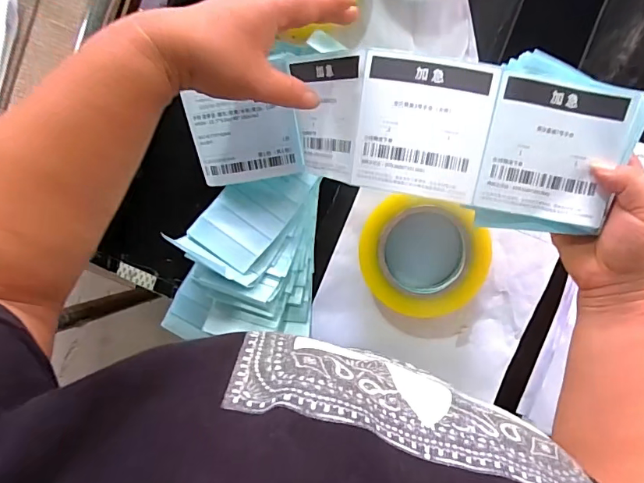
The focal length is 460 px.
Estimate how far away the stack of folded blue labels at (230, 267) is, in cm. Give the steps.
Edge pixels: (240, 184), (240, 332)
True span ≈ 14.6 cm
Apparent span = 332 − 184 = 148 px
Depth = focal length × true span / apparent span = 460 × 14.6 / 148 = 45.4 cm
